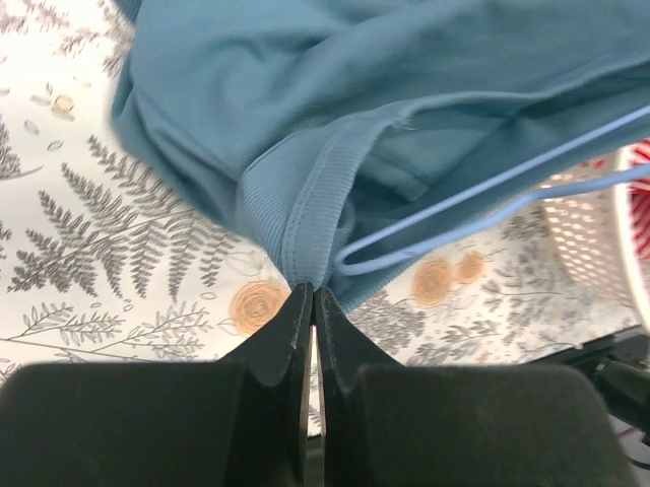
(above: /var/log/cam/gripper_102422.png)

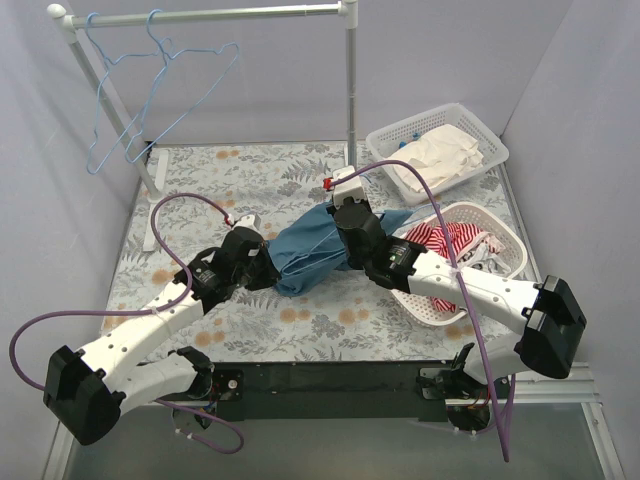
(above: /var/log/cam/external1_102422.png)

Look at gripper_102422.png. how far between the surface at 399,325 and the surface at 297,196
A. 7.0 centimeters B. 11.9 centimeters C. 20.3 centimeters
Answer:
C. 20.3 centimeters
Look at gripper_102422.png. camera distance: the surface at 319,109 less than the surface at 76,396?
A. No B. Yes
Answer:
A. No
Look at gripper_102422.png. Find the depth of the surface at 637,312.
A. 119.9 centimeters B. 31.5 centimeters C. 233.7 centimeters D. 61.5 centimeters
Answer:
B. 31.5 centimeters
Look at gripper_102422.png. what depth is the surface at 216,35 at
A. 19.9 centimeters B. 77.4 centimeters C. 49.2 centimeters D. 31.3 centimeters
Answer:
A. 19.9 centimeters
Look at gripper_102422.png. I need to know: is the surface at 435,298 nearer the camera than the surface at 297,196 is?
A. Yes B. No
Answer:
B. No
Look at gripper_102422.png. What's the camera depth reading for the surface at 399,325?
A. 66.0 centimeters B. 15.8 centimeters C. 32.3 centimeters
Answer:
C. 32.3 centimeters
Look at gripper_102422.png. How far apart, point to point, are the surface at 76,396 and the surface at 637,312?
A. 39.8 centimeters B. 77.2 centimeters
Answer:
A. 39.8 centimeters
